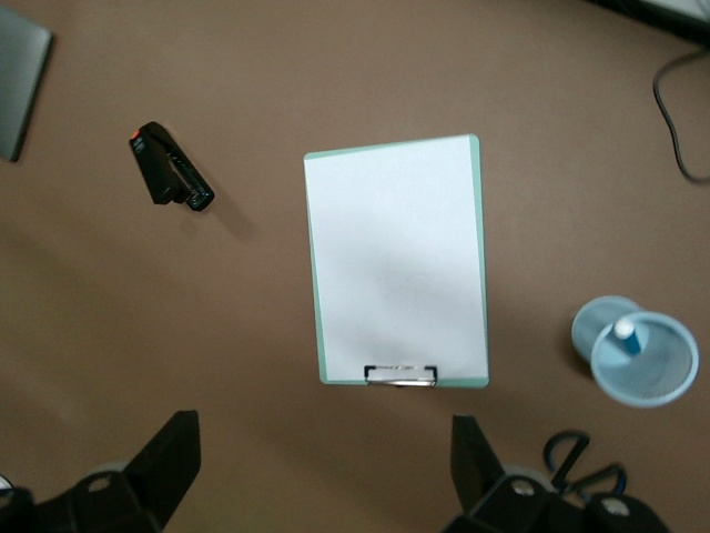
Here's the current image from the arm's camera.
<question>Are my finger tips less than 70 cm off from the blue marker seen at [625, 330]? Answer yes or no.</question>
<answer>yes</answer>
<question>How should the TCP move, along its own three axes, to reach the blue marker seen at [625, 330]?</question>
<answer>25.7 cm right, 2.3 cm down, 22.1 cm forward</answer>
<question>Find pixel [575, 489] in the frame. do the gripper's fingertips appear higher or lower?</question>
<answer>higher</answer>
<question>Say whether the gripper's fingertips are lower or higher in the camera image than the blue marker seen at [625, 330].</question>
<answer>lower</answer>
